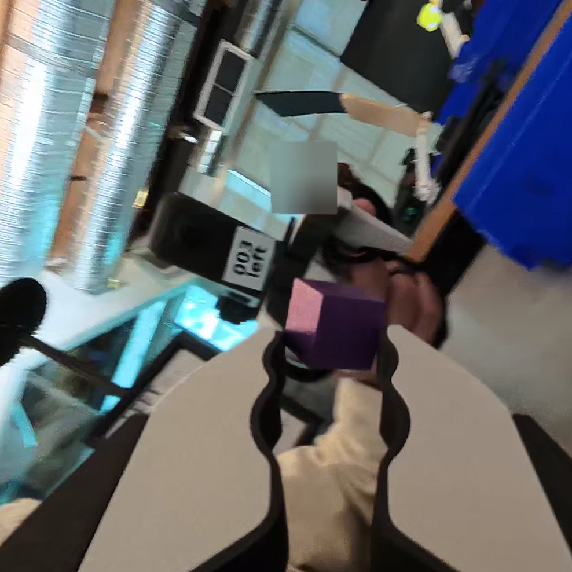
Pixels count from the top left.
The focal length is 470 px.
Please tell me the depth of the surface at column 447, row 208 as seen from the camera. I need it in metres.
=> 0.783 metres
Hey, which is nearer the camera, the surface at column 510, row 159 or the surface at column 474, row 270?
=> the surface at column 510, row 159
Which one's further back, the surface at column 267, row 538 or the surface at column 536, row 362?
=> the surface at column 536, row 362
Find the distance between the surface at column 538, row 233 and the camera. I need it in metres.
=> 0.381 metres
